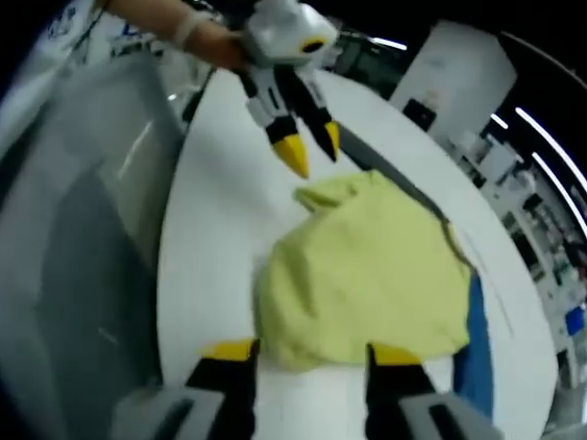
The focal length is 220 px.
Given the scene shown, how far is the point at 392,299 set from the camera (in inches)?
8.04

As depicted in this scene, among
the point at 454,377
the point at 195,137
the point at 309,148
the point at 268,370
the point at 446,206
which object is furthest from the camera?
the point at 446,206

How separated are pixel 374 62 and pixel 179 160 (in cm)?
550.4

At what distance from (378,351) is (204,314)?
0.128 m

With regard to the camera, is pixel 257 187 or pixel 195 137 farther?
pixel 195 137

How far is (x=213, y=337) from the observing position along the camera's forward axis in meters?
0.138

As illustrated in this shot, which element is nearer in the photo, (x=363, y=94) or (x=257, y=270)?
(x=257, y=270)

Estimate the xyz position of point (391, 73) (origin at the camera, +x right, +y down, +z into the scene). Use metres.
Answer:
(1.985, -3.184, 3.537)

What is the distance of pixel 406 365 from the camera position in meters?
0.067

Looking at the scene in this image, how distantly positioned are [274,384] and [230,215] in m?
0.164

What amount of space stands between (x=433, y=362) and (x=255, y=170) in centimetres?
32.3

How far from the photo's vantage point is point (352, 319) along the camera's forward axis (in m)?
0.176

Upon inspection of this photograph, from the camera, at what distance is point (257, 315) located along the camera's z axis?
16.1 centimetres

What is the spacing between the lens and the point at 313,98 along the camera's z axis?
21.9 centimetres

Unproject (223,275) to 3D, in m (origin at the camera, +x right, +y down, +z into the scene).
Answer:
(-0.060, 0.046, 0.175)

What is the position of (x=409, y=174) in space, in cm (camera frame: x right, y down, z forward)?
(27.6, -11.5, 46.8)

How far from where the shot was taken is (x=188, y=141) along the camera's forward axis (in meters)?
0.286

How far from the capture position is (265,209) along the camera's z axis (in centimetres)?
24.2

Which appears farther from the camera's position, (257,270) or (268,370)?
(257,270)

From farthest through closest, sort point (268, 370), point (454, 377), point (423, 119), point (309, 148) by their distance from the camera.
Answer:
1. point (423, 119)
2. point (309, 148)
3. point (454, 377)
4. point (268, 370)

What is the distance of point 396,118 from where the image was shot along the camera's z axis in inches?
39.59

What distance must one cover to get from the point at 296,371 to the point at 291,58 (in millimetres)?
277

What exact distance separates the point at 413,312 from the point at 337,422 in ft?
0.471
